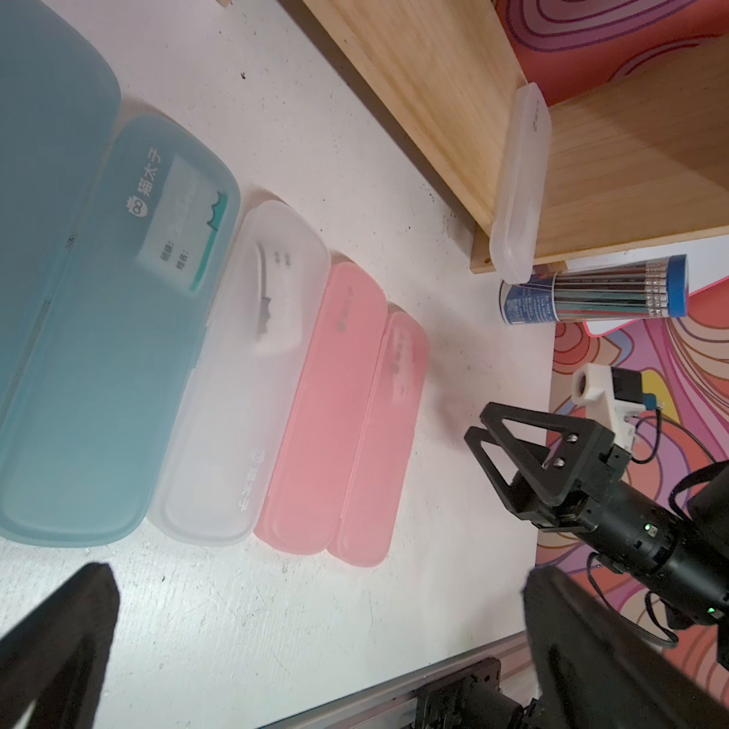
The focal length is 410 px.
Prompt: How far forward is the pink case seen at (326, 418), measured from the fingertips along where the gripper points?
A: 64.2 centimetres B: 20.5 centimetres C: 30.0 centimetres D: 43.9 centimetres
Response: B

Prompt: Please report the left/right offset of the pink case seen at (326, 418) from the gripper. Use centimeters.
Response: 0.4 centimetres to the left.

